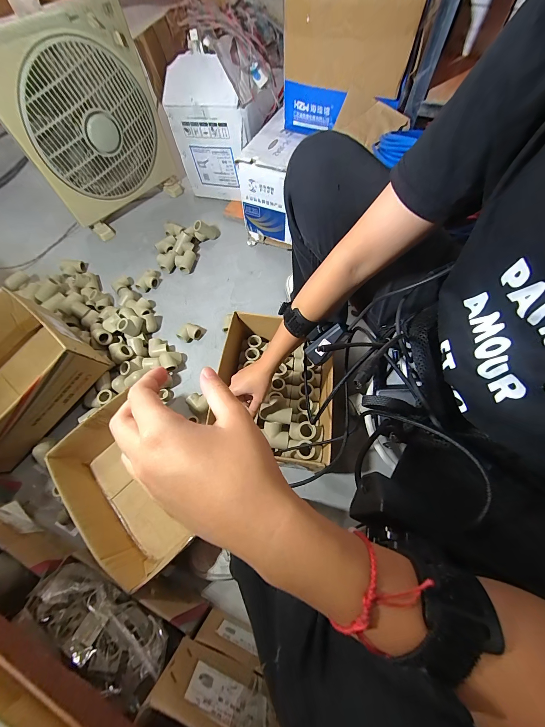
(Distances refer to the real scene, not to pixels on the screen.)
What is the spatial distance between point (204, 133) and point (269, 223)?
1.041ft

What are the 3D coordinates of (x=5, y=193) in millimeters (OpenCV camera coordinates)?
(-896, -569, 907)

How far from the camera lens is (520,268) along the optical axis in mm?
189

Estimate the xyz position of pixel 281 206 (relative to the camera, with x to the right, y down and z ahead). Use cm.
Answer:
(2.5, -41.3, 71.1)

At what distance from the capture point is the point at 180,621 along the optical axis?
1.277 ft

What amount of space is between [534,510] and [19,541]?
694 millimetres

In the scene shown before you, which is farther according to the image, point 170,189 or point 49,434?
point 170,189

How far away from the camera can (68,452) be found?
50.4cm

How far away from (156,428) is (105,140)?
3.097ft

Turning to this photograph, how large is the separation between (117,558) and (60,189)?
90.8 cm

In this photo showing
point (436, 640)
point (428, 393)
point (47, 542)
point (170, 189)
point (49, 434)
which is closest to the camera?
point (436, 640)

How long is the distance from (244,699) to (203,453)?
0.375 m

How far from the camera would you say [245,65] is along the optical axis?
2.129ft

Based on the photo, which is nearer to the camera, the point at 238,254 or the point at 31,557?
the point at 31,557

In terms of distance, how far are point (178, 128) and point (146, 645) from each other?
3.769 ft

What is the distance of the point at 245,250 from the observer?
33.66 inches

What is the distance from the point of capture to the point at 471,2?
52.5 centimetres

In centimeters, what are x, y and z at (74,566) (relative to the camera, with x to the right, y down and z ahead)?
(-30.2, 30.8, 41.2)

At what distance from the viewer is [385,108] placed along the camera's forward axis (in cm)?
57.2

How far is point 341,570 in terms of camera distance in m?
0.117

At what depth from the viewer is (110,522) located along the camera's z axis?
481 millimetres

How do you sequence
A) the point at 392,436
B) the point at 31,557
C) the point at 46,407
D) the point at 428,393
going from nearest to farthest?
1. the point at 428,393
2. the point at 392,436
3. the point at 31,557
4. the point at 46,407

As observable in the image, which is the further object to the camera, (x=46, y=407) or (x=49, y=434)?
(x=49, y=434)
